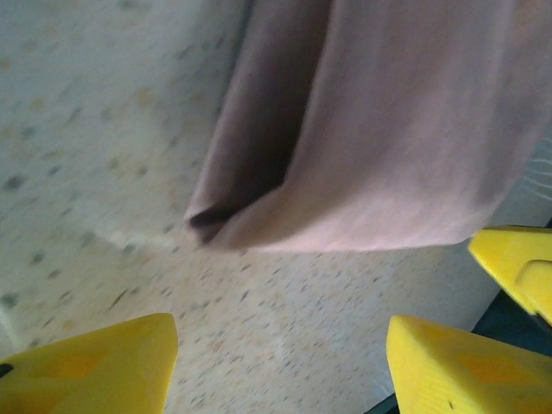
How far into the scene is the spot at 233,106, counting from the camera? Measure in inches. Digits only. 3.3
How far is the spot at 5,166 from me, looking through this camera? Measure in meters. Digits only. 0.061
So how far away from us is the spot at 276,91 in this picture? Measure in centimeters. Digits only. 8.6
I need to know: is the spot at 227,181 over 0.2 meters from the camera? no
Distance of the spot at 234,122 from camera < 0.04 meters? no
